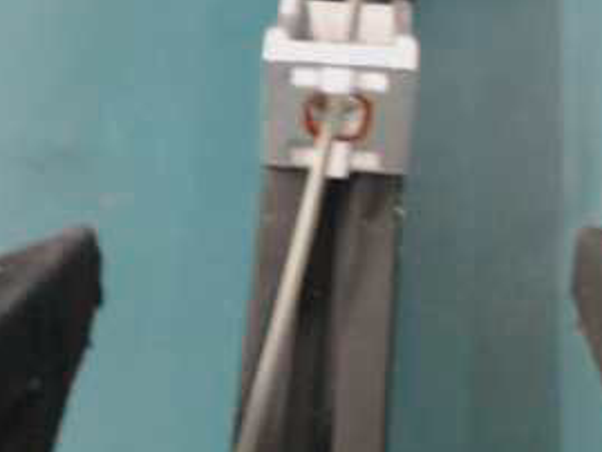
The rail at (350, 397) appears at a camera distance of 0.19m.
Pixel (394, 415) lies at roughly 0.23m from the camera.
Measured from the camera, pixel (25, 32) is 0.26m away.
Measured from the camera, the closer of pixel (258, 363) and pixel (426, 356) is pixel (258, 363).
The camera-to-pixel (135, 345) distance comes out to 0.23m.
